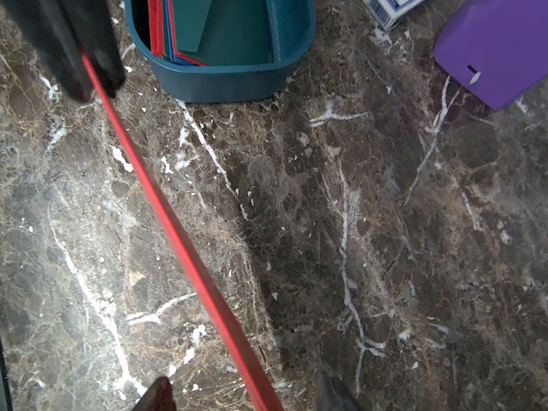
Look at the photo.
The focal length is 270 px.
<question>State the lateral offset of the teal storage box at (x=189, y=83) with respect to the gripper tips. In mm, please. Roughly is fine. Digits only. Use signs: + is right.</question>
<answer>-50</answer>
<question>Determine the axial distance between the fingertips and the teal storage box. In mm, please. Roughly is fine. Digits only.</question>
<answer>206</answer>
